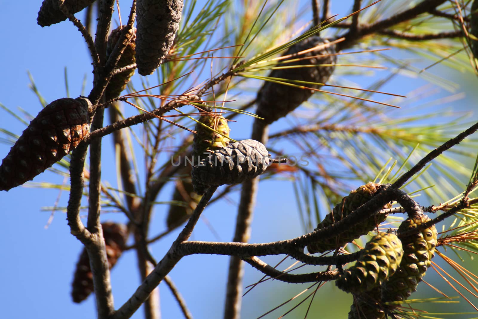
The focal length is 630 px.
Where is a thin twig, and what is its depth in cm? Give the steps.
Pixel: (289, 276)
Edges: (243, 259), (335, 279)
Apparent span = √((335 − 243)² + (279 − 259)²) = 94 px
True span ≈ 7.4 cm
Distance = focal length × true span / apparent span = 630 × 7.4 / 94 = 49.6 cm
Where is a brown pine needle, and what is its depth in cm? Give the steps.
Pixel: (312, 88)
Edges: (237, 74), (399, 107)
Apparent span = √((399 − 237)² + (107 − 74)²) = 165 px
True span ≈ 14.5 cm
Distance = focal length × true span / apparent span = 630 × 14.5 / 165 = 55.4 cm
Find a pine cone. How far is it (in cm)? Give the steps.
Pixel: (411, 259)
Edges: (394, 301), (427, 216)
Apparent span = √((427 − 394)² + (301 − 216)²) = 91 px
True span ≈ 6.8 cm
Distance = focal length × true span / apparent span = 630 × 6.8 / 91 = 47.1 cm
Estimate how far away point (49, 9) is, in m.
0.51
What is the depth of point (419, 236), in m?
0.48
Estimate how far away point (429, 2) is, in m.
0.84
